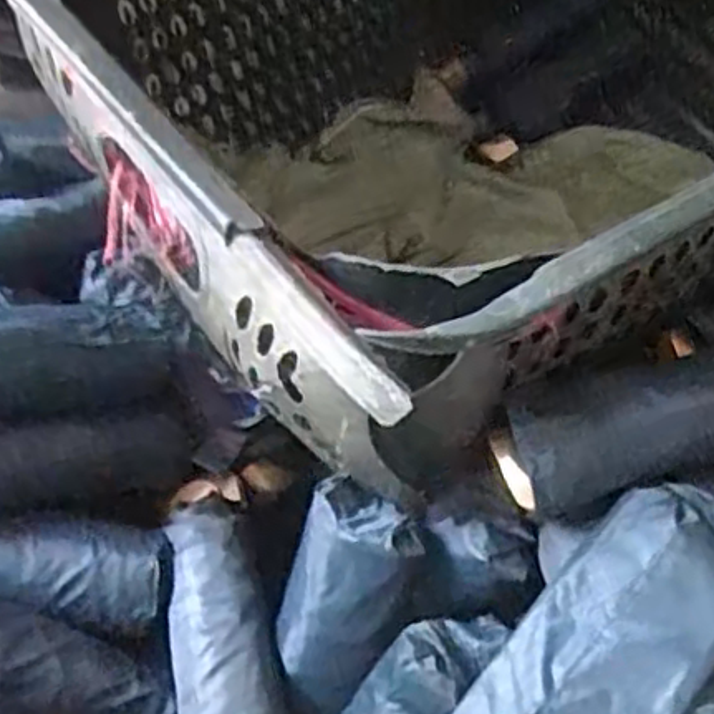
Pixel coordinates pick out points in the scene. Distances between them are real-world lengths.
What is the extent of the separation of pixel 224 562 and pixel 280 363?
0.570 ft

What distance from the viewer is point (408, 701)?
43.2 cm

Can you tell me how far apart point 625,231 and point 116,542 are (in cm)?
32.5

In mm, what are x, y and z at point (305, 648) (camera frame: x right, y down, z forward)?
(-25, 152, 490)

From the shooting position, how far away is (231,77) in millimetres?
681

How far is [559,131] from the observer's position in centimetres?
80.5

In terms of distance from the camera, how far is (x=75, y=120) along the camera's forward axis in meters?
0.479

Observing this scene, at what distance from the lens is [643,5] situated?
0.766 m

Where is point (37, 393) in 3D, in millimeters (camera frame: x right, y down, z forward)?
(-166, 20, 511)

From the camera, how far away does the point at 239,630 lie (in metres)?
0.497

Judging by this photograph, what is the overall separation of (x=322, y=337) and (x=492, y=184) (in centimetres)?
47.4

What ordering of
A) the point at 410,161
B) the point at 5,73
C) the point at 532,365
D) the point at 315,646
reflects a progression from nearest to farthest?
the point at 532,365 < the point at 315,646 < the point at 5,73 < the point at 410,161

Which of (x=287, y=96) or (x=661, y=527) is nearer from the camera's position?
(x=661, y=527)

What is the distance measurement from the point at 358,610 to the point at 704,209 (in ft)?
0.830

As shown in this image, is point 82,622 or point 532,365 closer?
point 532,365

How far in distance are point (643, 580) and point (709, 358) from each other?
0.471ft

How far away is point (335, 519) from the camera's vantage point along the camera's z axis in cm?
46.3

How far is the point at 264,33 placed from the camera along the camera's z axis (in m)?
0.673

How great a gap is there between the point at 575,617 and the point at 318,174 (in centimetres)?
45.1

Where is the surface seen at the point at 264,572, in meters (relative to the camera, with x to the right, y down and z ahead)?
(-0.049, 0.117, 0.514)

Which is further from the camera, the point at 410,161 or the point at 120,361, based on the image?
the point at 410,161

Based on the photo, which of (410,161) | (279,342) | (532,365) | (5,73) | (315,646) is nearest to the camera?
(279,342)

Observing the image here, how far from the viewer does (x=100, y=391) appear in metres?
0.526
